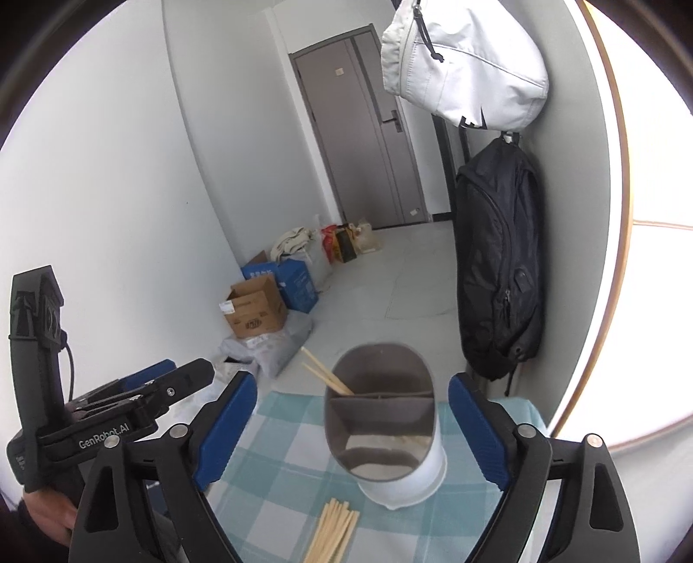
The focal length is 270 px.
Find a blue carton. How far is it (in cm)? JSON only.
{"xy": [292, 274], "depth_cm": 140.2}
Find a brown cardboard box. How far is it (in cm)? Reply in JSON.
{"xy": [254, 309], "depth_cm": 116.0}
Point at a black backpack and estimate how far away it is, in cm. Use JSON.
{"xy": [499, 208], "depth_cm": 32.6}
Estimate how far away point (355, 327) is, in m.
1.303
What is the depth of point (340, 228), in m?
1.984
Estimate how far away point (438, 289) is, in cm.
138.2
